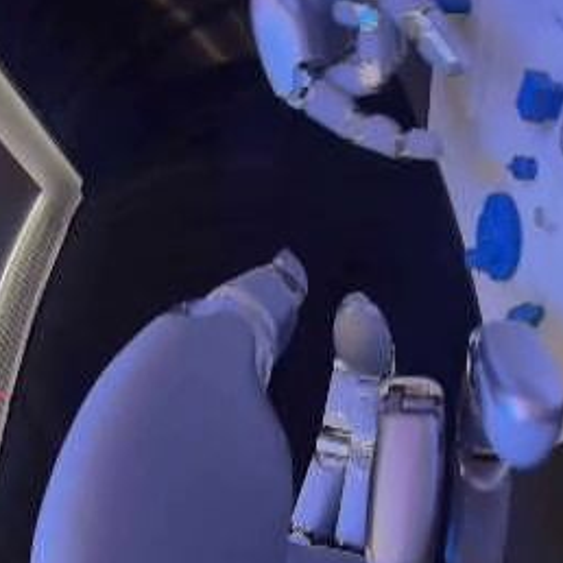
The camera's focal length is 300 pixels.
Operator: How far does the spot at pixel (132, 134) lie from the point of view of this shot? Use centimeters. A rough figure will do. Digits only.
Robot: 147
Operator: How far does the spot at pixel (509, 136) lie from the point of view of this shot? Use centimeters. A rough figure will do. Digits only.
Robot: 19
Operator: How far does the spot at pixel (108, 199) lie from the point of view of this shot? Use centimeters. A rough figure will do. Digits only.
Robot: 139
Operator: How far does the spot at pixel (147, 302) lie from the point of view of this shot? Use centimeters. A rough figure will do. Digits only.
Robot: 91
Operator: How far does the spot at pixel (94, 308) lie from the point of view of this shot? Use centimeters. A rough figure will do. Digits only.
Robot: 102
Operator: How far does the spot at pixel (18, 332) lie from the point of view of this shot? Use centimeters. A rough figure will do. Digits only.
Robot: 109
